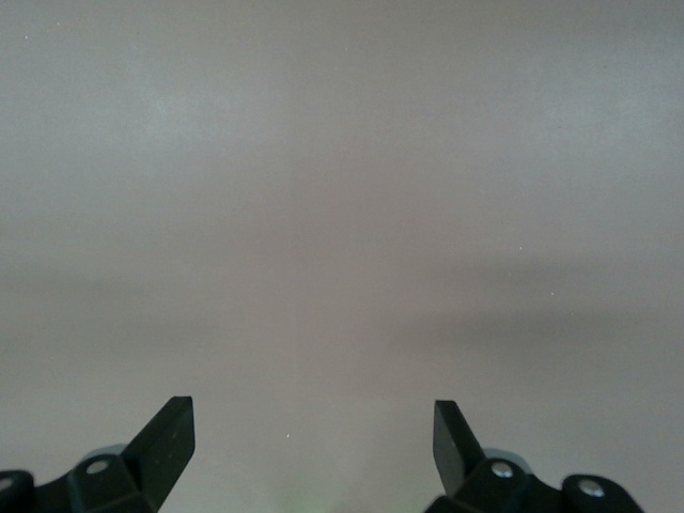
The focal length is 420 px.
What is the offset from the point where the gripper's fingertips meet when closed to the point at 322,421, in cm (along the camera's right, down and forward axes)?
(-2.2, 17.9, 43.8)

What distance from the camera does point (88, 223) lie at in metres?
0.551

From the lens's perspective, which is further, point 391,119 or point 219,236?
point 219,236

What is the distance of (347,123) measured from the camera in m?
0.519

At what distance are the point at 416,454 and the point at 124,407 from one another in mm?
436

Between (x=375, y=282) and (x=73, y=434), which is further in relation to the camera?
(x=73, y=434)

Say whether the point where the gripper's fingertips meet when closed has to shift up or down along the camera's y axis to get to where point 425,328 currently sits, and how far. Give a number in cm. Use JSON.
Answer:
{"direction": "down", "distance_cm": 3.7}

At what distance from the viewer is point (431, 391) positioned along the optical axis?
0.588 m

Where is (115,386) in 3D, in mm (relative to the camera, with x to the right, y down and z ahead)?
(-333, 187, 597)

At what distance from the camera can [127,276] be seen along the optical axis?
564mm

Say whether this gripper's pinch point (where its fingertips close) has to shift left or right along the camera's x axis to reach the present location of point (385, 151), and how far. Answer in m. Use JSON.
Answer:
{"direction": "right", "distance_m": 0.062}

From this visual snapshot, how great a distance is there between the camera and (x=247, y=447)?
0.613 m

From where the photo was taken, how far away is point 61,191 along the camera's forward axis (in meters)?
0.543

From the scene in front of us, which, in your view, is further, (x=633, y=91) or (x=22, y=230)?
(x=22, y=230)

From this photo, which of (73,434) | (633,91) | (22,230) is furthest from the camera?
(73,434)

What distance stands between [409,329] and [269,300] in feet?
0.645

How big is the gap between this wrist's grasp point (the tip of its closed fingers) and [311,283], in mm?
400

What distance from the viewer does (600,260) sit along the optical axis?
547mm

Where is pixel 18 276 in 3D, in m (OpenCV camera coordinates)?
(-0.451, 0.025, 0.566)

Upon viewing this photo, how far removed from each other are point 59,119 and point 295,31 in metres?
0.322

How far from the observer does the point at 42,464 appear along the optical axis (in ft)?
2.047

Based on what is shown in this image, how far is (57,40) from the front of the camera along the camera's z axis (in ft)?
1.660

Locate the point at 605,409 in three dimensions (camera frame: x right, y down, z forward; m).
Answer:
(0.374, 0.218, 0.587)

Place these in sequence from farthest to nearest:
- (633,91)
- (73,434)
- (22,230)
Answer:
(73,434) > (22,230) > (633,91)

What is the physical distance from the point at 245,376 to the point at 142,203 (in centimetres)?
27.6

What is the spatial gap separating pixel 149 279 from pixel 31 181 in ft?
0.647

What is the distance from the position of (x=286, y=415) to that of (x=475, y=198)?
403 millimetres
